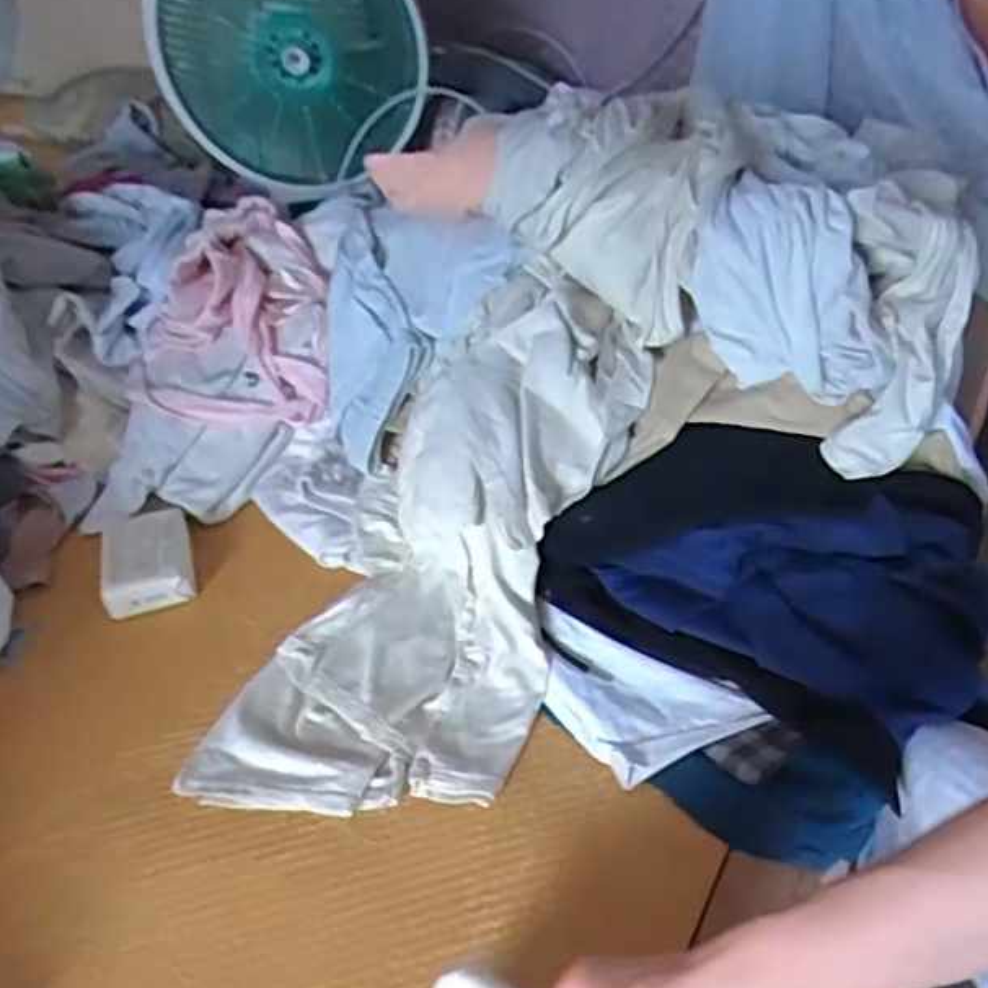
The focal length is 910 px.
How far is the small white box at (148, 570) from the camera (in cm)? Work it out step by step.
Endpoints: (148, 511), (148, 613)
Actual span ≈ 8.9 cm
Apparent span = 613 − 511 = 102 px
Depth = focal length × actual span / apparent span = 910 × 8.9 / 102 = 79.4 cm
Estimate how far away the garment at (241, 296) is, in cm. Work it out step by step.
Endpoints: (243, 197), (243, 423)
Actual span ≈ 21.8 cm
Apparent span = 423 − 197 = 226 px
Depth = focal length × actual span / apparent span = 910 × 21.8 / 226 = 87.8 cm
